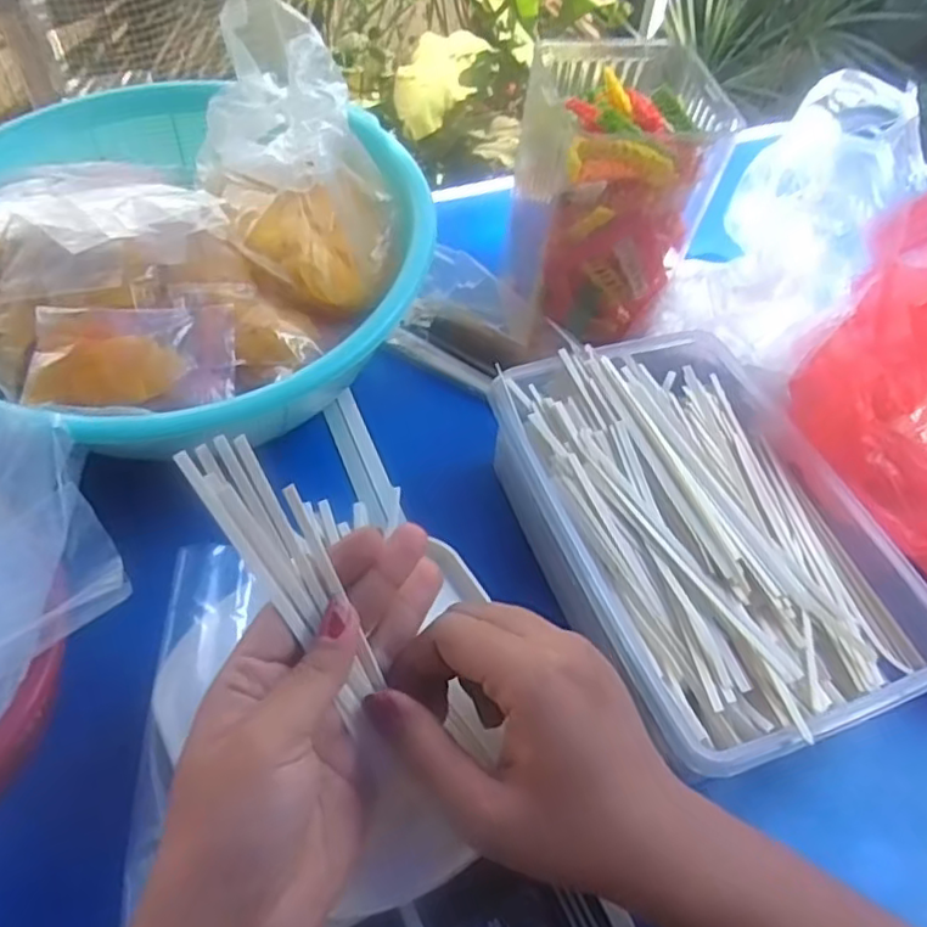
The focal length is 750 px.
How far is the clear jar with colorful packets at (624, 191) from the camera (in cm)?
47.9
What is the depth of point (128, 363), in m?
0.373
